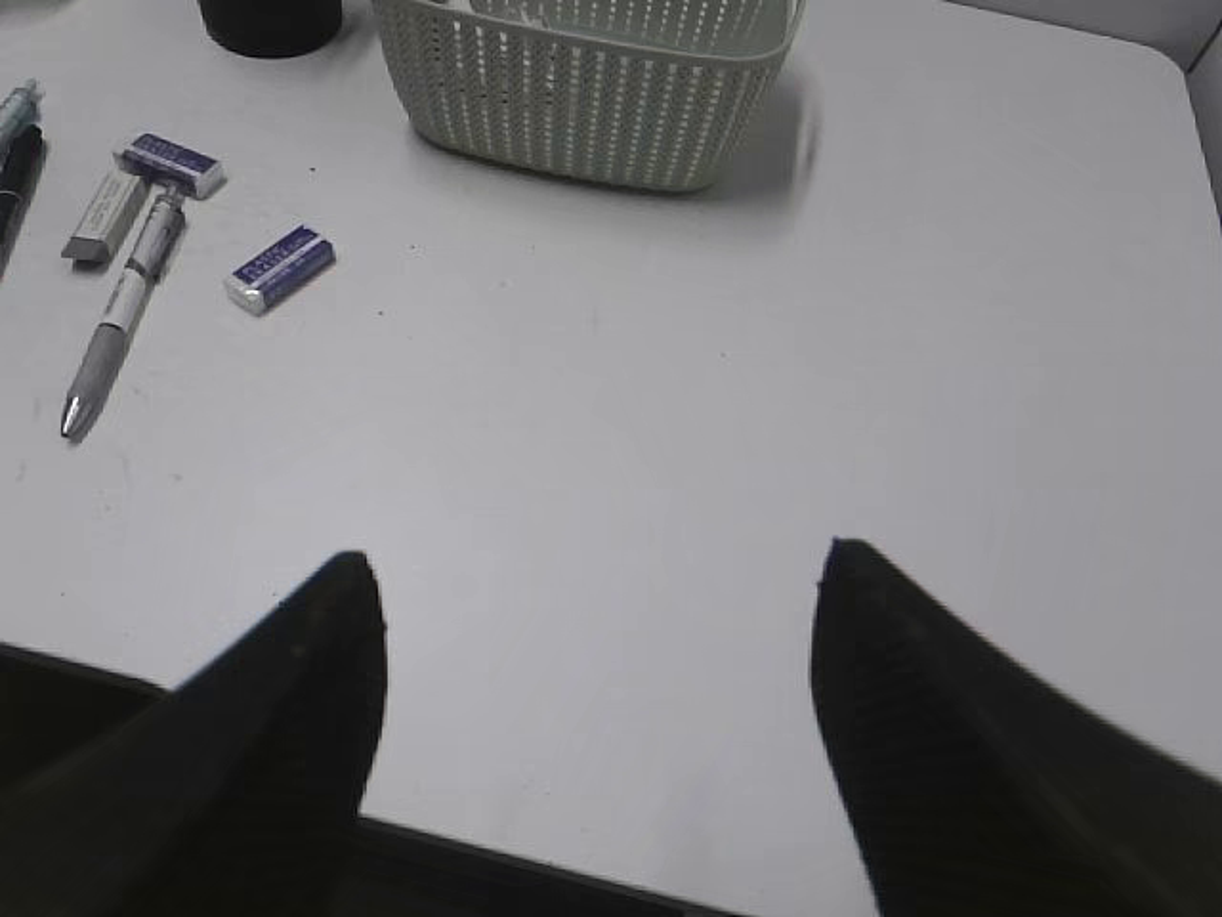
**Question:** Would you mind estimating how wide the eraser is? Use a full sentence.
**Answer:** A grasp on the eraser requires a jaw opening of about 2.2 centimeters.

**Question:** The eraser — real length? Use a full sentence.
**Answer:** The span of the eraser along its longest direction is 5.0 centimeters.

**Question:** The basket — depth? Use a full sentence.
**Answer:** The distance between the camera and the basket comes out to 43.5 centimeters.

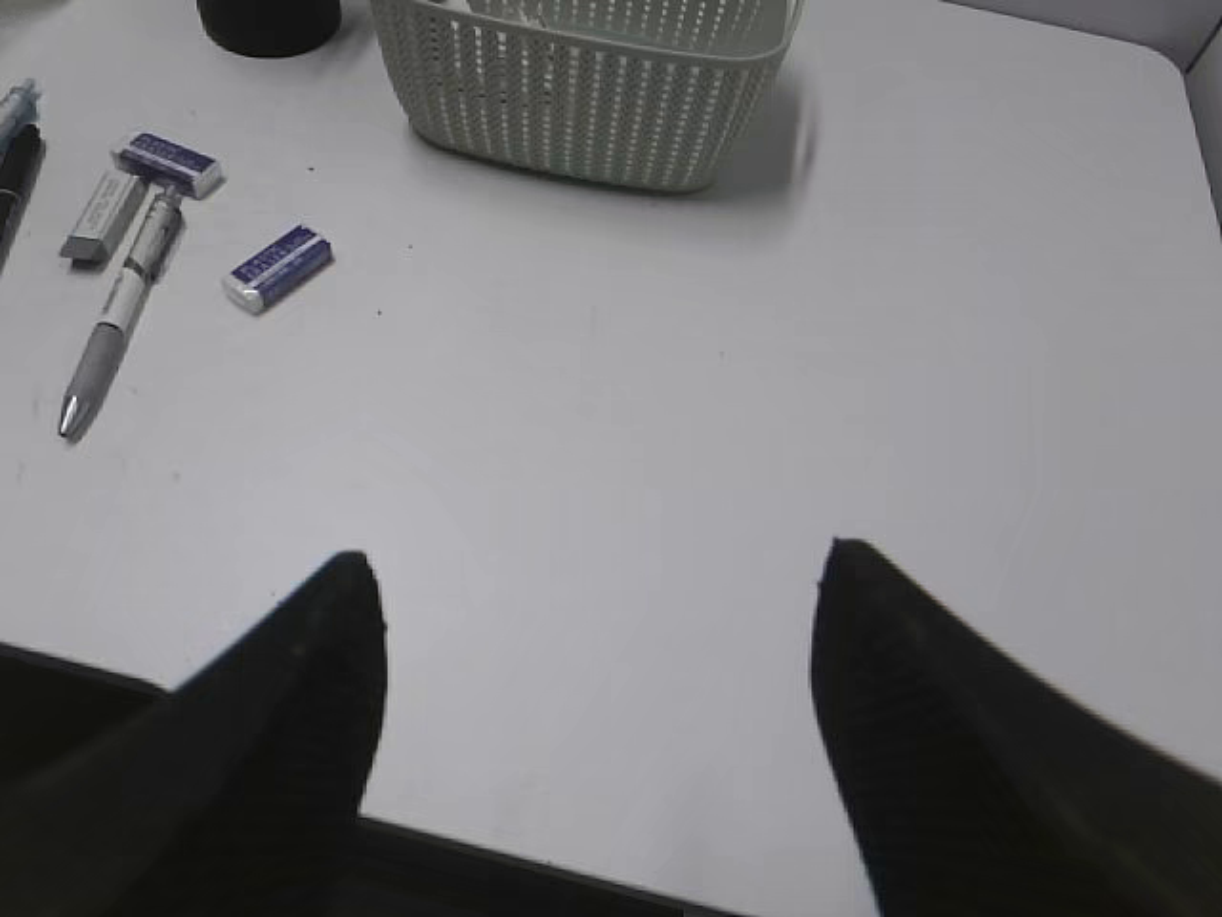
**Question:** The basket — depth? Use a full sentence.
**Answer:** The distance between the camera and the basket comes out to 43.7 centimeters.

